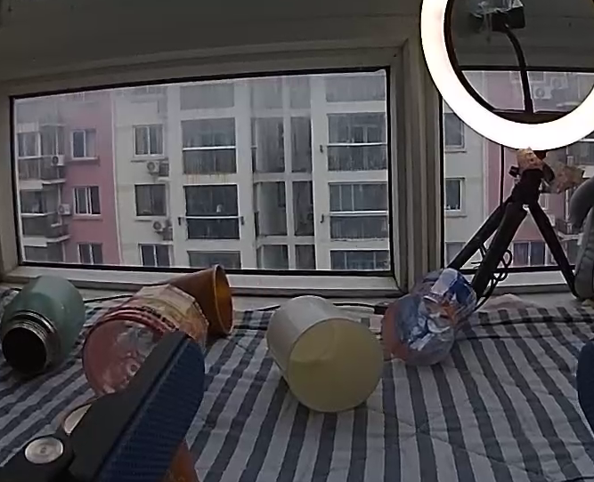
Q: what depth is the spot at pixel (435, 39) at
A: 58.8 cm
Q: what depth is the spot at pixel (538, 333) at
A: 49.9 cm
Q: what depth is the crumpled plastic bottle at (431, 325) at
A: 45.7 cm
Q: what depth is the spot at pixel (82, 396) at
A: 41.8 cm
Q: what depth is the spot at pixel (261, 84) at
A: 75.4 cm
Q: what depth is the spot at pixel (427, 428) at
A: 35.2 cm
